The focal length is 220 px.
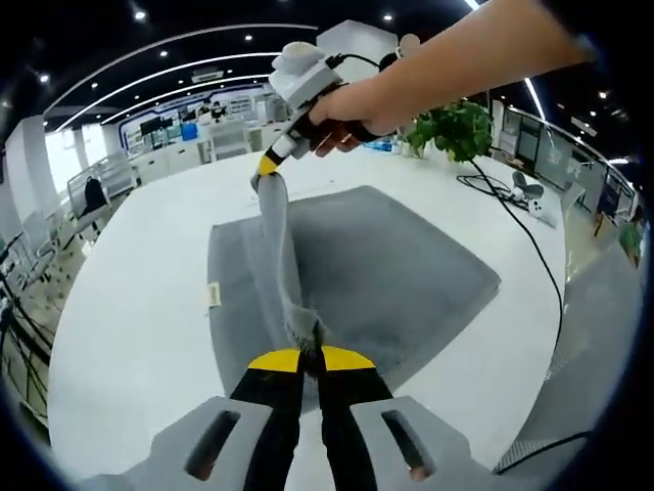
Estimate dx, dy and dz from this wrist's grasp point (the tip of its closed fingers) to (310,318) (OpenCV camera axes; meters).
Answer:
(-0.005, -0.008, 0.009)

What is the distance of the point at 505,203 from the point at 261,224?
714 millimetres

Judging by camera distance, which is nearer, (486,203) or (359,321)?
(359,321)

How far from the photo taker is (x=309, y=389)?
0.151 meters

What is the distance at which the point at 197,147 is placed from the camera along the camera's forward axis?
2125 millimetres

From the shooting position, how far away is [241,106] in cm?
478.7

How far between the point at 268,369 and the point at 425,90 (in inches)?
9.12

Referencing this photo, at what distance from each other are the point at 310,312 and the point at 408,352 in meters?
0.114

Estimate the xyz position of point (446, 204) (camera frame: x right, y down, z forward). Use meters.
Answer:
(0.300, -0.113, 0.454)

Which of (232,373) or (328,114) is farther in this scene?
(328,114)

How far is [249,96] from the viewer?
478.5cm

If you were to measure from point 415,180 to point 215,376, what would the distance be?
65.2 centimetres

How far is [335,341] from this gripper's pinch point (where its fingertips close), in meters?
0.080

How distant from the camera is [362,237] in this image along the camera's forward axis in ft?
1.098

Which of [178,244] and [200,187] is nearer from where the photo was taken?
[178,244]

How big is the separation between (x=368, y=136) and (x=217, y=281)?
0.267 m

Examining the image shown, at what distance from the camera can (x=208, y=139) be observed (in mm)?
2220

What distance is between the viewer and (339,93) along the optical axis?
0.184 meters

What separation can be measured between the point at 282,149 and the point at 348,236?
0.541 feet

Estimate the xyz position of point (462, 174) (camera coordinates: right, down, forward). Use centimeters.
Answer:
(56.6, -30.8, 70.1)

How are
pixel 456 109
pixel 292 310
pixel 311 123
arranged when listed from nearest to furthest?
pixel 292 310, pixel 311 123, pixel 456 109

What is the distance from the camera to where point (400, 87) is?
145 mm

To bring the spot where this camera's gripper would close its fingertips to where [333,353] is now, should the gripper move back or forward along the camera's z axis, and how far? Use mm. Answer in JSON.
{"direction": "back", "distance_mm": 25}

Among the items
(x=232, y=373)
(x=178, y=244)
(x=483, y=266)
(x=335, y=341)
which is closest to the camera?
(x=232, y=373)

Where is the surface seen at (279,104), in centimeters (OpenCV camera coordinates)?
(-74.4, -256.9, 314.7)

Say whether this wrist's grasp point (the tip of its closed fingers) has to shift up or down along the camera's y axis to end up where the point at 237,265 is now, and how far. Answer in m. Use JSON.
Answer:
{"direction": "up", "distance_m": 0.031}

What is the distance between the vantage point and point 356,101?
0.582 ft
